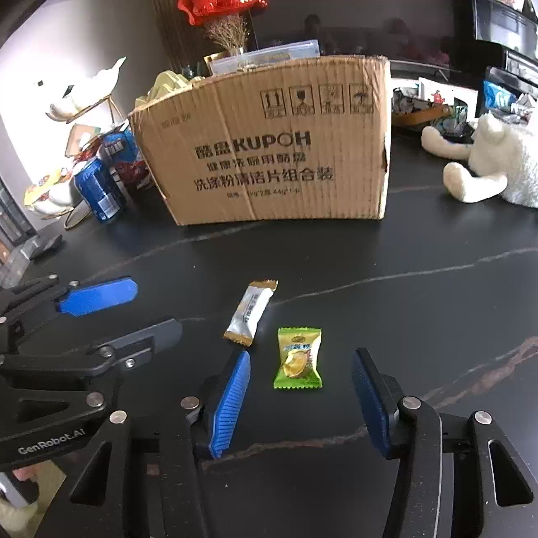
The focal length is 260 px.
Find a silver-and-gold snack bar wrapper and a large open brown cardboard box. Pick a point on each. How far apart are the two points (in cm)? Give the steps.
Silver-and-gold snack bar wrapper: at (251, 313), depth ≈ 18.8 cm
Large open brown cardboard box: at (272, 149), depth ≈ 18.7 cm
Gap in the image plane ≈ 13.3 cm
Depth gap = 18.8 - 18.7 = 0.1 cm
Distance = sqrt(gap in the image plane^2 + depth gap^2) = sqrt(13.3^2 + 0.1^2) = 13.3 cm
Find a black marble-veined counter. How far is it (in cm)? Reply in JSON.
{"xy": [441, 298], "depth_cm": 18.3}
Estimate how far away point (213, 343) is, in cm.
18.9
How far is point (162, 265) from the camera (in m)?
0.250
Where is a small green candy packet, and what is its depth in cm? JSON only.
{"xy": [299, 358], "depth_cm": 16.1}
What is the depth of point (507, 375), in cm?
13.5
